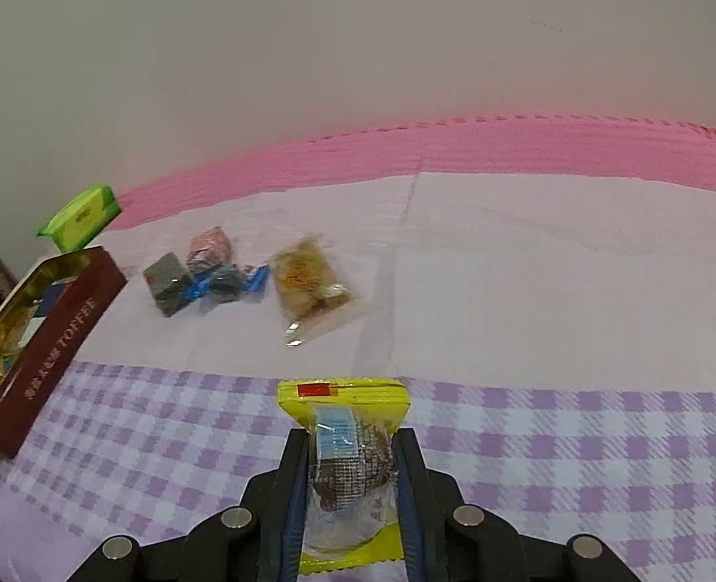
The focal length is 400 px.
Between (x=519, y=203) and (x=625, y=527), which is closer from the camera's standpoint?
(x=625, y=527)

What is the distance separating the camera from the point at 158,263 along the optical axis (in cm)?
33.7

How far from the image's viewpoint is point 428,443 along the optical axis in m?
0.177

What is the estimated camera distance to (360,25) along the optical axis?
417 millimetres

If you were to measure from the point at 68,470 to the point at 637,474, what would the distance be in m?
0.349

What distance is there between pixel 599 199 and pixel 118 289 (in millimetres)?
473

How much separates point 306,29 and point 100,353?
43.9 cm

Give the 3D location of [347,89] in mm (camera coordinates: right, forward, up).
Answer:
(-13, 481, 267)

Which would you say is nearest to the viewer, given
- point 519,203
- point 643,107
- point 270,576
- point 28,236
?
point 270,576

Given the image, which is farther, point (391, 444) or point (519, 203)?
point (519, 203)

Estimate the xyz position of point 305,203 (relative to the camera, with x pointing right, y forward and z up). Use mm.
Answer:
(-52, 395, 89)

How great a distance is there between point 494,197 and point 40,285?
548mm

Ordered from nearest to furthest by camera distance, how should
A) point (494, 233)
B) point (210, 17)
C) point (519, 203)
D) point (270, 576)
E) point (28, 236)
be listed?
point (270, 576) < point (494, 233) < point (519, 203) < point (210, 17) < point (28, 236)

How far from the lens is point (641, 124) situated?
0.379 meters

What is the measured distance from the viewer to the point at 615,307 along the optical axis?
21.1cm

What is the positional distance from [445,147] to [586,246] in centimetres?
21.8

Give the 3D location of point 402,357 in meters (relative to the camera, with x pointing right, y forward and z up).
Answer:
(0.025, 0.222, -0.037)

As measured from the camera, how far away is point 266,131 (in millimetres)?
542

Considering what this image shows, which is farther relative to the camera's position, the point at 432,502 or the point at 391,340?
the point at 391,340

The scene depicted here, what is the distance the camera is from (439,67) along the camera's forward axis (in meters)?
0.438

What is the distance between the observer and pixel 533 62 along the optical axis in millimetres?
402

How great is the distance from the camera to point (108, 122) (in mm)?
548

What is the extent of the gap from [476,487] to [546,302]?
0.125m
